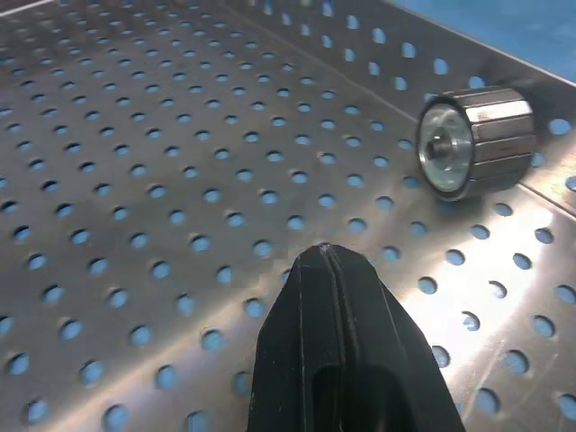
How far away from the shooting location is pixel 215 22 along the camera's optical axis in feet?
0.738

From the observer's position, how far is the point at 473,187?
128 millimetres

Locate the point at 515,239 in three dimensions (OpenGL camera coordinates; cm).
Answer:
(8.8, -0.9, -13.4)

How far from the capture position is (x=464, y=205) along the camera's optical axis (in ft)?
0.469

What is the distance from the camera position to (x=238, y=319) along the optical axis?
0.396 feet

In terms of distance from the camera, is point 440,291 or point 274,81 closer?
point 440,291

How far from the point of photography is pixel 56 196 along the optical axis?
15.0 cm

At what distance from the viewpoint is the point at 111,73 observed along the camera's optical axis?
19.7cm

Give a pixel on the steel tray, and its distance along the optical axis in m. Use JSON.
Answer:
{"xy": [504, 269], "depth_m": 0.127}

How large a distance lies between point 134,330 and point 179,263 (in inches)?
1.07

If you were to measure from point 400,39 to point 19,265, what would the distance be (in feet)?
0.593

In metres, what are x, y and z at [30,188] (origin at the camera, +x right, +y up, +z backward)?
(-0.110, 0.012, -0.153)

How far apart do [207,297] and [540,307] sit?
0.113m

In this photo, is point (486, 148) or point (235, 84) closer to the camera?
point (486, 148)

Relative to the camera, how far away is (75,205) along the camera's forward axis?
0.483 ft

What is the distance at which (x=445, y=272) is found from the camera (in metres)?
0.126

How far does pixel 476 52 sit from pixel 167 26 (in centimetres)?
18.1
